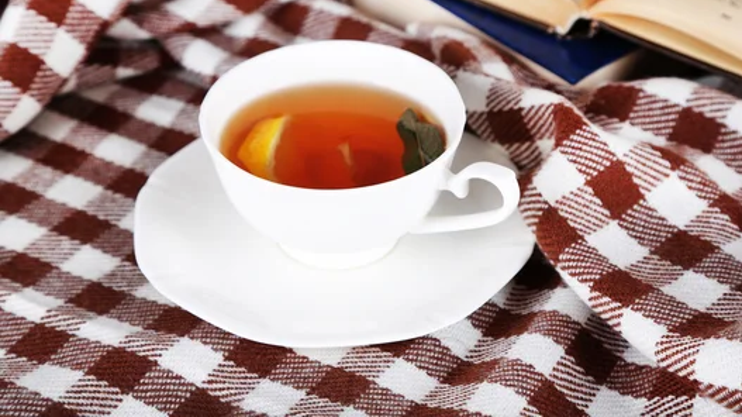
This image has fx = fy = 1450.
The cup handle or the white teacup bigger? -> the white teacup
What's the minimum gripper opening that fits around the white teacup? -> 8.3 centimeters
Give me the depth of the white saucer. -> 52.6 centimeters
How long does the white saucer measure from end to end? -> 13.8 centimeters
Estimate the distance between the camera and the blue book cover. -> 65.2 centimeters
